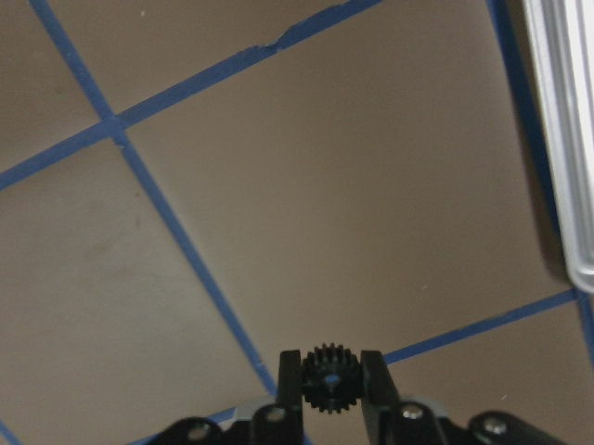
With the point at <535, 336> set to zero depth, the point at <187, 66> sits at -6.1 cm.
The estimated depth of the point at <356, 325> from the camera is 32.4 cm.
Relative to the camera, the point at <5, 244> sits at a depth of 31.0 cm.
